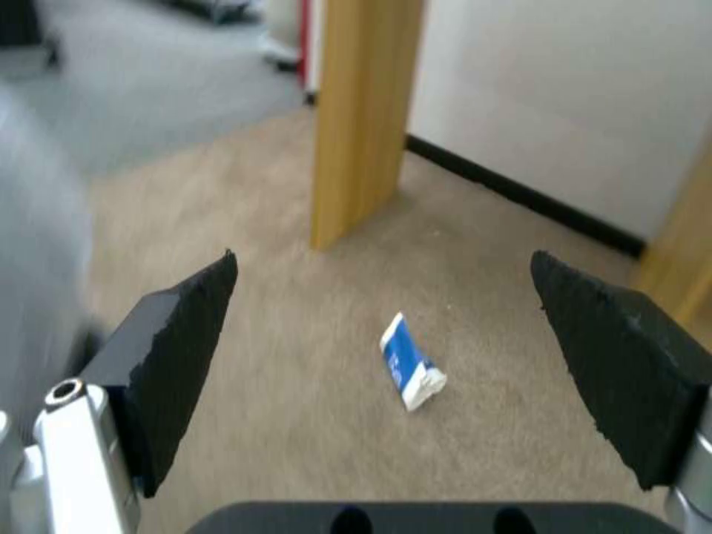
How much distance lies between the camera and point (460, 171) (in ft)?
3.969

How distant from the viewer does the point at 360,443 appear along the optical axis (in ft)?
1.670

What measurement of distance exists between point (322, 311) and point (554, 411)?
1.375ft

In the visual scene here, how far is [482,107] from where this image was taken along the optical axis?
111.7 cm

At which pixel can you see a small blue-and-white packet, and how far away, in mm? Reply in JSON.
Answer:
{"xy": [410, 363], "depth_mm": 573}

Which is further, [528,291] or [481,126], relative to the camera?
[481,126]

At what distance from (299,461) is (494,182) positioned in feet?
3.087

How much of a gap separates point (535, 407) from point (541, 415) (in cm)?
1.4

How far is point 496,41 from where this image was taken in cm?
104.0

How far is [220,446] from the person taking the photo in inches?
18.84

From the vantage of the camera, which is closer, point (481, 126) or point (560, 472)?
point (560, 472)

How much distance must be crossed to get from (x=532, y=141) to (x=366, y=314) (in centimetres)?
71.3

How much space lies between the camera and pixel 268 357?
59.0 cm

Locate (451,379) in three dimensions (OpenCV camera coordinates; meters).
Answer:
(0.162, 0.144, 0.610)

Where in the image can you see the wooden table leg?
(363,119)

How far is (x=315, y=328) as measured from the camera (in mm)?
648

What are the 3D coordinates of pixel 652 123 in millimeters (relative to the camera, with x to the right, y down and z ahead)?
(739, -267, 885)

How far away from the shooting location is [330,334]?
2.106 ft
